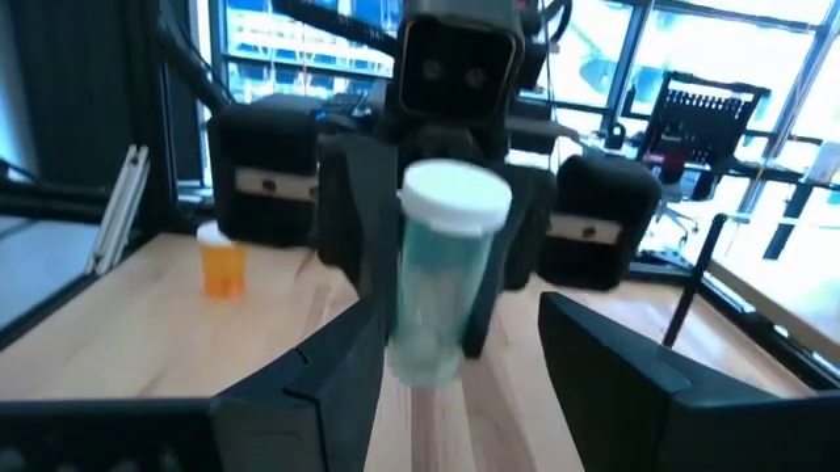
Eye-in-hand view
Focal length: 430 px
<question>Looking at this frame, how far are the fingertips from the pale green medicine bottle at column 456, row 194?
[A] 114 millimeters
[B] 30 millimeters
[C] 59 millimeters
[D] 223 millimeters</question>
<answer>[B] 30 millimeters</answer>
